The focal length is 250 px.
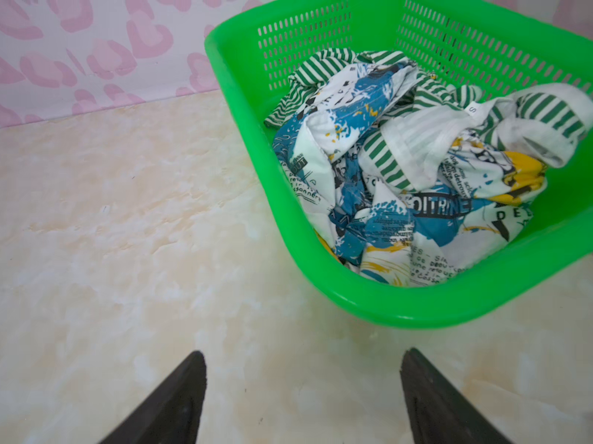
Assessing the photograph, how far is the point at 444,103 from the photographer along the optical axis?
0.727 feet

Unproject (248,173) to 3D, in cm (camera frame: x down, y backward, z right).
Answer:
(-5.3, -29.4, -5.6)

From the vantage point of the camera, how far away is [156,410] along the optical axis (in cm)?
6.7

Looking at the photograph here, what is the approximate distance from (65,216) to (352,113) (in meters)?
0.336

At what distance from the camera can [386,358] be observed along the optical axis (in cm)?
17.5

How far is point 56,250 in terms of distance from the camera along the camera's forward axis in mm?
270

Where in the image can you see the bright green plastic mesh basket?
[428, 307]

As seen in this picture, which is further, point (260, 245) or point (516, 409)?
point (260, 245)

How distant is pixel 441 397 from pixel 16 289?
36.2 cm

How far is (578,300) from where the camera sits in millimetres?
176

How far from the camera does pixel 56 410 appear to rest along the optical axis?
0.187 m

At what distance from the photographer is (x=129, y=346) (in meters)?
0.204

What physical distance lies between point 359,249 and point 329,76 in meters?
0.231

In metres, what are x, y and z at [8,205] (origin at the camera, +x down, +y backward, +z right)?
(-0.020, -0.321, -0.360)

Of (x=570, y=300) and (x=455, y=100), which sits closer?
(x=570, y=300)

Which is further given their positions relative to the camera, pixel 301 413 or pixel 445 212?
pixel 445 212

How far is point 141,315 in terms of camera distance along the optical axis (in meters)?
0.218
